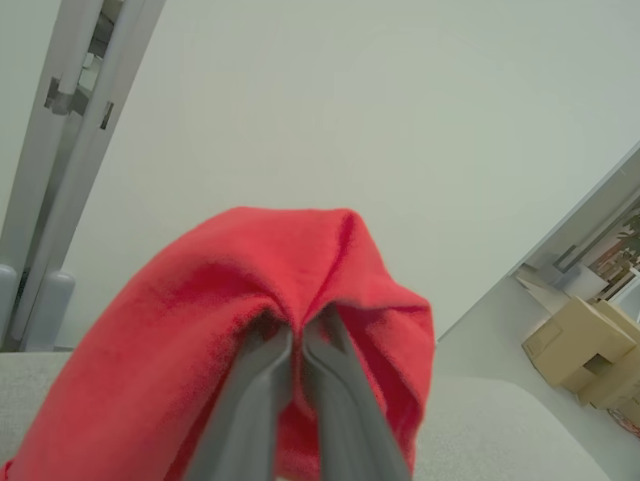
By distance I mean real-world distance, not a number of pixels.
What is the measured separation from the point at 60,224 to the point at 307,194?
36.3 cm

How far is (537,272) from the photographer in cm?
387.5

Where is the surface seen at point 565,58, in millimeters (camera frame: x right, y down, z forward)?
(387, -287, 665)

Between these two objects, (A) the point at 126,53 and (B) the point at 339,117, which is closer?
(A) the point at 126,53

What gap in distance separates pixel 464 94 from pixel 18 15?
0.59 m

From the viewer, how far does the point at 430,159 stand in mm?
696

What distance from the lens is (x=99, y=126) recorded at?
1.523 ft

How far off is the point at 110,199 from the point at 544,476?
0.74m

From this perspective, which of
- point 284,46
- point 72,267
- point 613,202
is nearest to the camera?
point 284,46

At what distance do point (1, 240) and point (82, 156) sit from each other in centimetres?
16.3

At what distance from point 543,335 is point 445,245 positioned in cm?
163.3

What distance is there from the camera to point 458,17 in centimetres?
55.5

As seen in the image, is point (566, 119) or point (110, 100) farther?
point (566, 119)

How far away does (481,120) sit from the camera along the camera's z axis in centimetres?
68.4

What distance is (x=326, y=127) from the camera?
58.3cm

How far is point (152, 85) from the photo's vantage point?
1.516 feet

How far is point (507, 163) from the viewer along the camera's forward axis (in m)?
0.77

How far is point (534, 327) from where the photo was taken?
265.8 cm

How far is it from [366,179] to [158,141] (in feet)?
1.09

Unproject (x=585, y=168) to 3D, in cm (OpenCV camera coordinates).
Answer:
(55.7, -15.0, 88.4)

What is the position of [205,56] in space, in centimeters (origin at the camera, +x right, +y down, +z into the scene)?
(-13.5, -21.7, 46.5)

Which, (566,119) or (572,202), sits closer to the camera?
(566,119)

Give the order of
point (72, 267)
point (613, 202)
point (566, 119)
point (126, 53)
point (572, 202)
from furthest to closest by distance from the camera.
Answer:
1. point (613, 202)
2. point (572, 202)
3. point (566, 119)
4. point (72, 267)
5. point (126, 53)
